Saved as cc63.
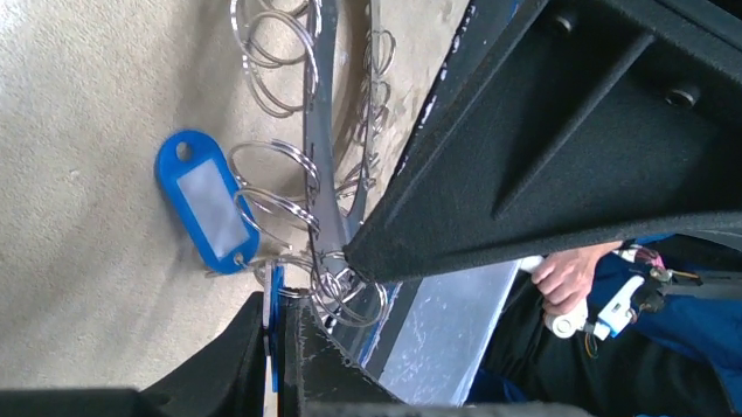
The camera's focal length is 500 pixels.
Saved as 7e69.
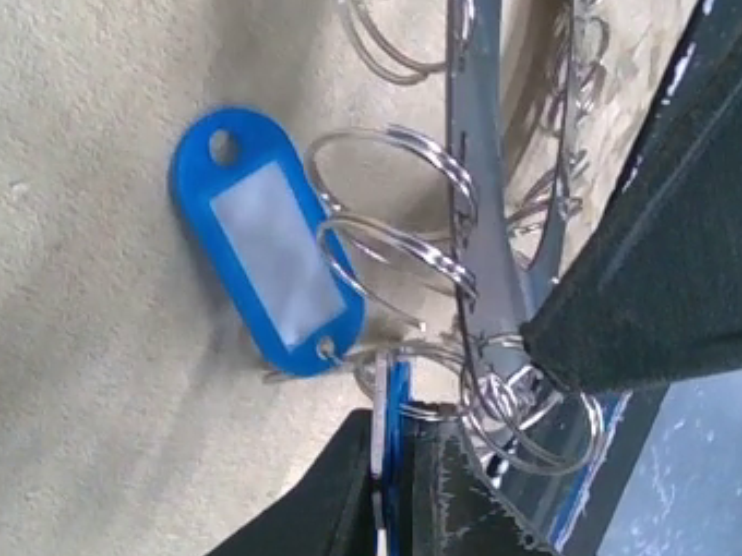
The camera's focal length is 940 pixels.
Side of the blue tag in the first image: left.
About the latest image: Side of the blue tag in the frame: left.
